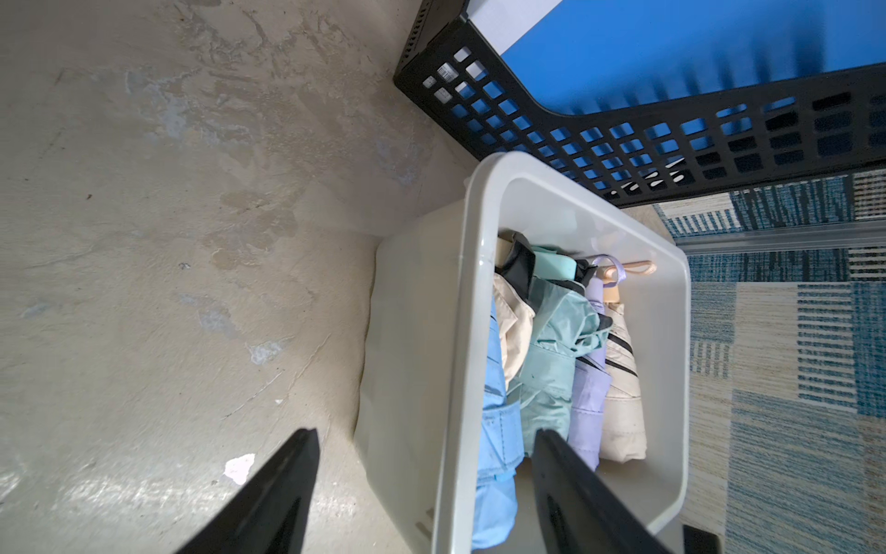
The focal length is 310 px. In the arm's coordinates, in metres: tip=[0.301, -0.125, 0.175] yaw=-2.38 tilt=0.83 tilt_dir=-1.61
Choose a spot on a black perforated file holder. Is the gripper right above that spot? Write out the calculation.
Black perforated file holder: pixel (782, 131)
Where the gripper would land: (290, 359)
Error right in the picture ≈ 0.258 m
Error up in the picture ≈ 0.145 m
Picture right, in the arm's axes = (cos(yaw), sin(yaw)) = (cos(-2.38), sin(-2.38)) = (-0.724, -0.690)
Picture up, in the arm's axes = (-sin(yaw), cos(yaw)) = (0.690, -0.724)
Move = error right × picture right + error up × picture up = 0.258 × (-0.724, -0.690) + 0.145 × (0.690, -0.724) = (-0.087, -0.283) m
Goal = tip + move = (0.301, -0.125) + (-0.087, -0.283) = (0.214, -0.408) m
Length of the move = √((-0.087)² + (-0.283)²) = 0.296 m
Lined up (within 0.02 m)? 0.296 ≥ 0.02, so no
